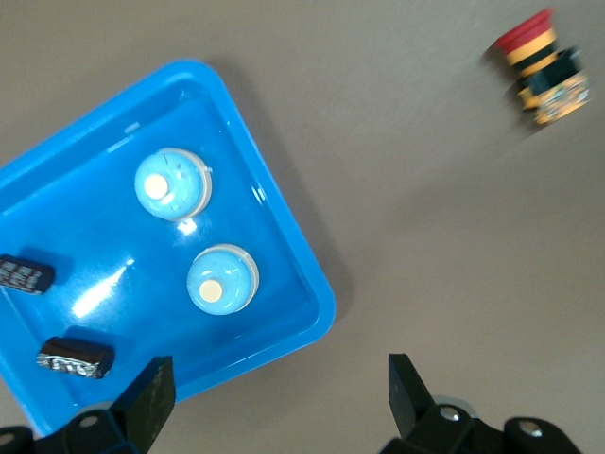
Should the hand be moved left or right to match up with the bells? left
Tell me the along-axis distance from the gripper's tips to the bells. 15.1 centimetres
